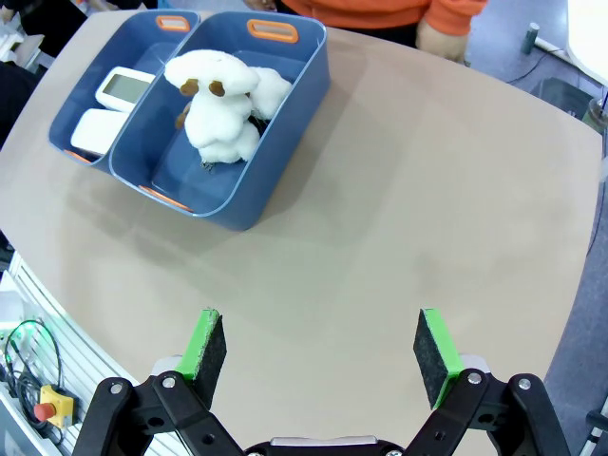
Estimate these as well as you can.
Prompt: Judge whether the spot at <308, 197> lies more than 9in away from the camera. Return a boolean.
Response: true

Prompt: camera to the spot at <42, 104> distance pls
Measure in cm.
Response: I'd estimate 62.5cm.

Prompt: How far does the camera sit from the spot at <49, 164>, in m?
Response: Maybe 0.551m.

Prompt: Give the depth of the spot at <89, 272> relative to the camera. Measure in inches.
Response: It's 18.2in away.

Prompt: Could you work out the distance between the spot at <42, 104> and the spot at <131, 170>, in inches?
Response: About 20.4in apart.

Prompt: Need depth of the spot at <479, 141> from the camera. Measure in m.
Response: Around 0.387m.

